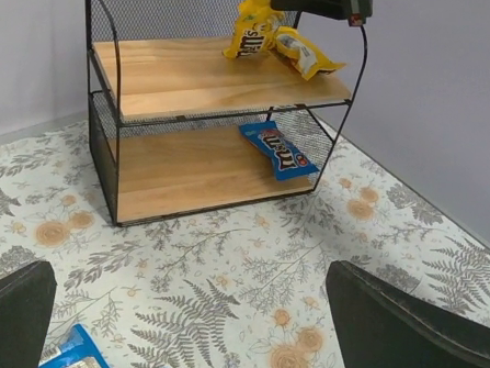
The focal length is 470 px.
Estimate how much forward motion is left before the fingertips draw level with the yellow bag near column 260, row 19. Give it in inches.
Approximately 15.5in
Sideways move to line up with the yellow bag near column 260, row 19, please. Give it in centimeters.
Right by 6.6cm
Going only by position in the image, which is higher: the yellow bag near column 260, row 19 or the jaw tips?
The yellow bag near column 260, row 19
